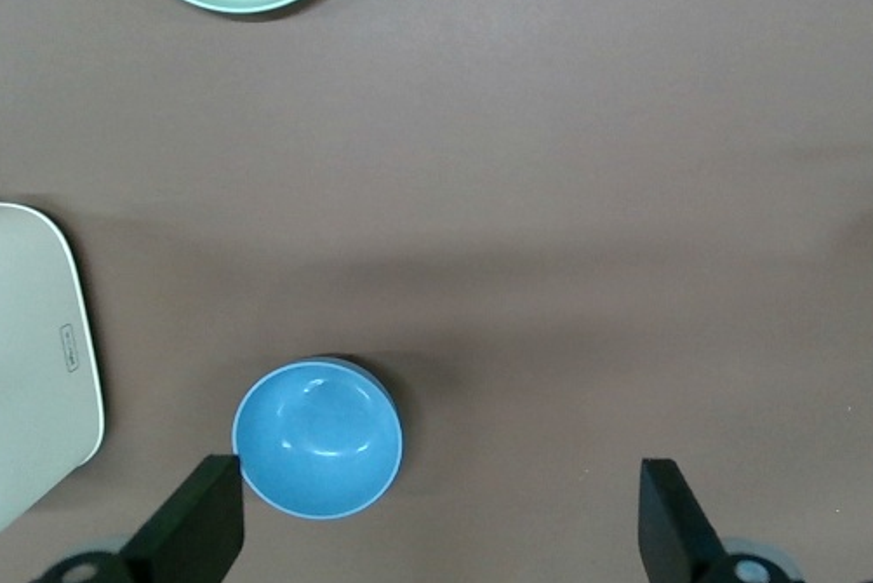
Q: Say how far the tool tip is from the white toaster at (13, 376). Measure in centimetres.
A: Close to 44.4 centimetres.
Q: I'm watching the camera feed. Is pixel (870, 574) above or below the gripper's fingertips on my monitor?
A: In the frame, pixel (870, 574) is below the gripper's fingertips.
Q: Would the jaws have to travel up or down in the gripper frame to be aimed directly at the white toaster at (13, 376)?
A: Go down.
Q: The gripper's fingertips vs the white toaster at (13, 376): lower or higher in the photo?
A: In the photo, the gripper's fingertips appear lower than the white toaster at (13, 376).
